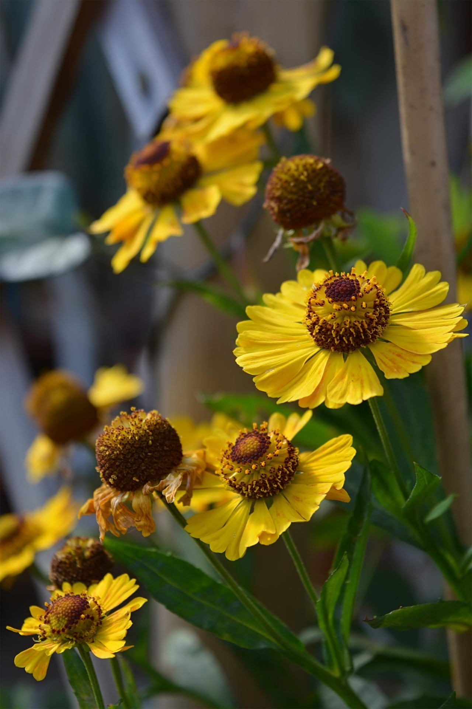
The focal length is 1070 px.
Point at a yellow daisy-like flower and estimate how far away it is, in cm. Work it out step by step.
Location: (344, 333)
Endpoints: (236, 361), (459, 305)
Size in pixels = √((459 − 236)² + (361 − 305)²) = 230 px
Physical size ≈ 4.7 cm
Distance = focal length × physical size ÷ size in pixels = 1070 × 4.7 ÷ 230 = 21.9 cm
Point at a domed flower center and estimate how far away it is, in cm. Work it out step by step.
Location: (137, 450)
Endpoints: (98, 471), (175, 430)
Size in pixels = √((175 − 98)² + (471 − 430)²) = 87 px
Physical size ≈ 1.8 cm
Distance = focal length × physical size ÷ size in pixels = 1070 × 1.8 ÷ 87 = 22.1 cm
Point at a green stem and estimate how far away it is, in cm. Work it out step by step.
Location: (386, 444)
Endpoints: (371, 397), (405, 499)
Size in pixels = √((405 − 371)² + (499 − 397)²) = 108 px
Physical size ≈ 2.2 cm
Distance = focal length × physical size ÷ size in pixels = 1070 × 2.2 ÷ 108 = 21.8 cm
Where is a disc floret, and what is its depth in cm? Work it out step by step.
Location: (347, 311)
Endpoints: (308, 329), (384, 294)
Size in pixels = √((384 − 308)² + (329 − 294)²) = 84 px
Physical size ≈ 1.7 cm
Distance = focal length × physical size ÷ size in pixels = 1070 × 1.7 ÷ 84 = 21.7 cm
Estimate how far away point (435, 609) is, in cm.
22.3
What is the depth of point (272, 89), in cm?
30.8
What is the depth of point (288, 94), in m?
0.295
